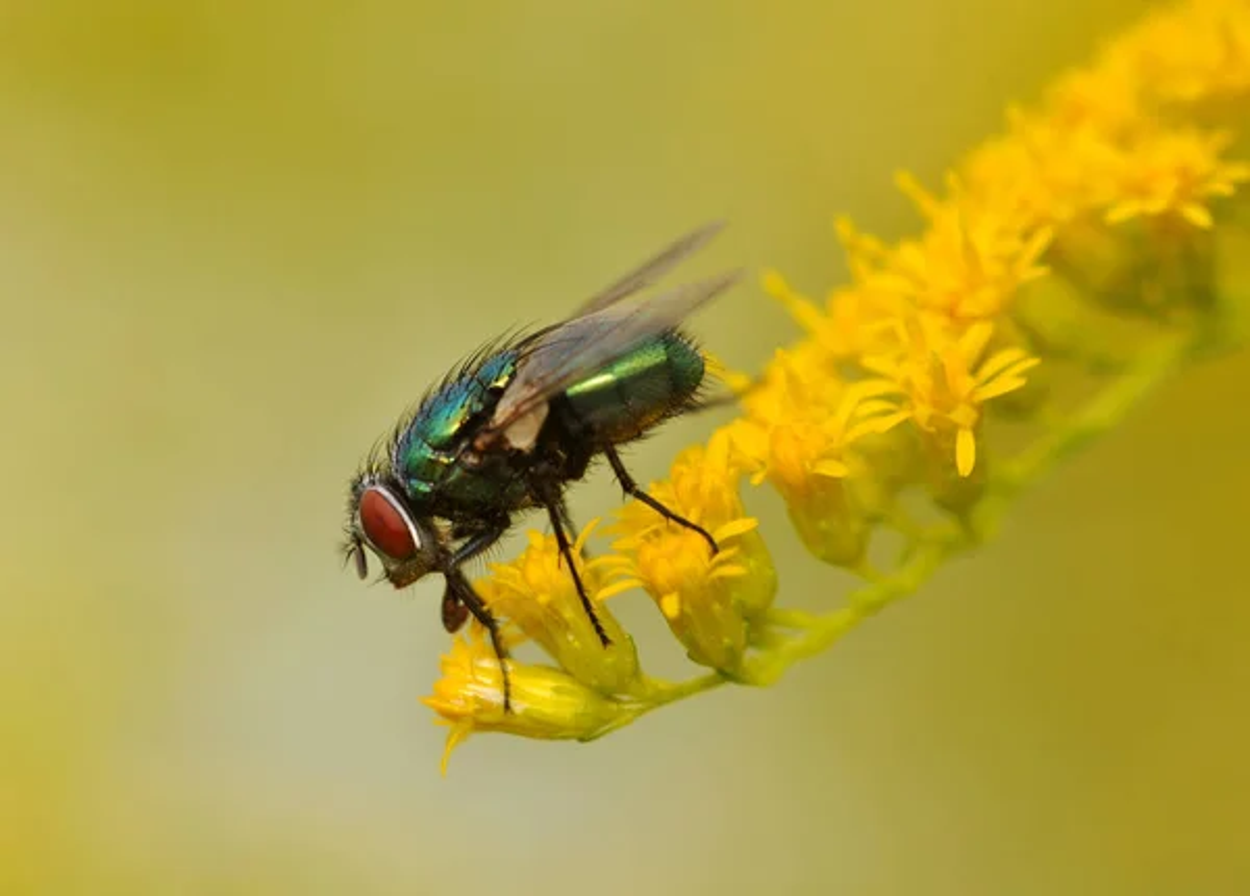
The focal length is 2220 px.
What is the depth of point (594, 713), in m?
0.043
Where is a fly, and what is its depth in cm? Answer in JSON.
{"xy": [530, 436], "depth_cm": 4.5}
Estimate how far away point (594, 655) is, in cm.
4.4
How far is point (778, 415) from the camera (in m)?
0.045
